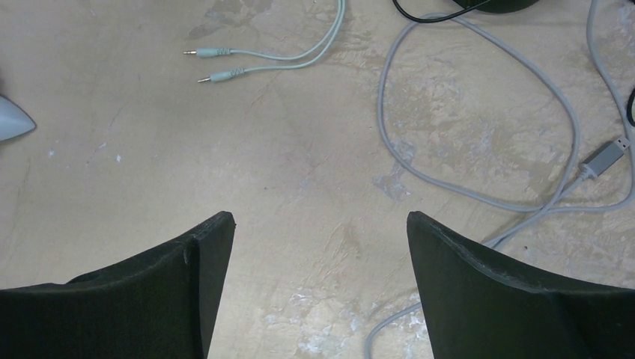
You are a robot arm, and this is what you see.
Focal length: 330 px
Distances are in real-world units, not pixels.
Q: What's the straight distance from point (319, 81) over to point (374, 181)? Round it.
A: 11 centimetres
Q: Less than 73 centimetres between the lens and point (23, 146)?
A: yep
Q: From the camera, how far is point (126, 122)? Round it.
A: 33 centimetres
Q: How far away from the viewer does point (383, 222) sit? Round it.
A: 31 centimetres
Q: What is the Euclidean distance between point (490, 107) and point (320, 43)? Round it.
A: 18 centimetres
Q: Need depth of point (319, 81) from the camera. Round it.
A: 32 centimetres
